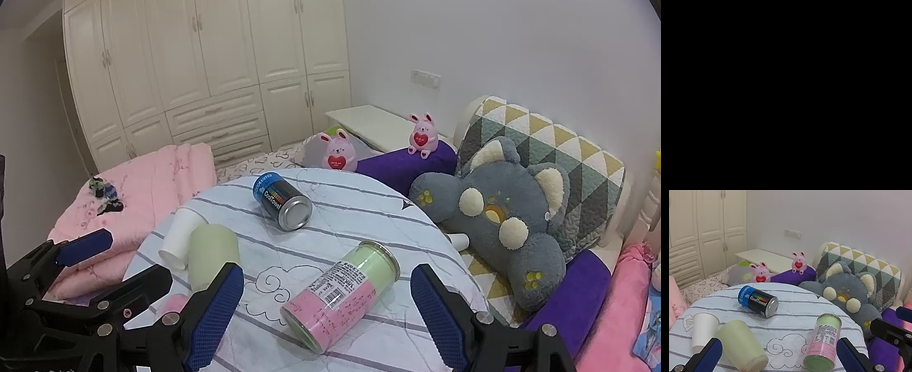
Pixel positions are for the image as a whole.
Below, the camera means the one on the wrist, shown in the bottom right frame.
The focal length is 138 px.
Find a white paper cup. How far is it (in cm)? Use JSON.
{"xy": [703, 332], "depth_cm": 26.6}
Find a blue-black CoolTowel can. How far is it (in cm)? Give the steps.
Pixel: (758, 301)
Endpoints: (753, 311), (762, 291)
Size in the image = sqrt((762 - 753)^2 + (311 - 291)^2) = 22 px
Physical size: about 6.4 cm
Depth = focal length * physical size / size in the image = 138 * 6.4 / 22 = 40.1 cm
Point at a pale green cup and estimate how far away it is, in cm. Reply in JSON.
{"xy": [742, 346], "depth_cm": 24.0}
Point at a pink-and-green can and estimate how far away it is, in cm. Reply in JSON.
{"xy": [822, 343], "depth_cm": 24.9}
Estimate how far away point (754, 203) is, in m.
1.611
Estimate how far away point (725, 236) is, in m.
1.801
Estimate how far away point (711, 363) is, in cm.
8.6
